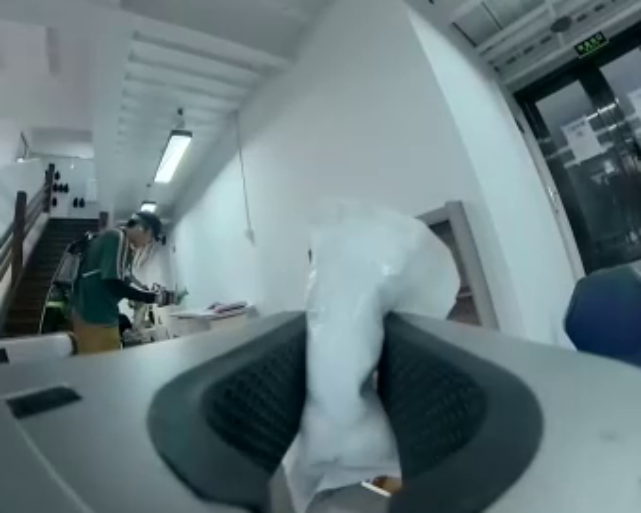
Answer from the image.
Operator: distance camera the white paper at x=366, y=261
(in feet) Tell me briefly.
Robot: The white paper at x=366, y=261 sits about 0.3 feet away.
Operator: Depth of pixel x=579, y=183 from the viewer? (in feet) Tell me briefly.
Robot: The camera is 8.0 feet from pixel x=579, y=183.
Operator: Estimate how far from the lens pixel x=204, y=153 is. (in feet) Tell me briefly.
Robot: It's 11.2 feet away.
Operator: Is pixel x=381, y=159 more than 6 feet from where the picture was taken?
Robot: Nope.
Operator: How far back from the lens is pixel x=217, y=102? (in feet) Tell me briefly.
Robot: It's 7.9 feet away.
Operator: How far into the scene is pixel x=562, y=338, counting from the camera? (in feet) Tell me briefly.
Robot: I'd estimate 4.0 feet.
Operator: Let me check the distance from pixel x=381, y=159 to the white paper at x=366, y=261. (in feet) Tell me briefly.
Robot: 4.3 feet or so.
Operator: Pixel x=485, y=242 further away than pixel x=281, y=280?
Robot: Nope.
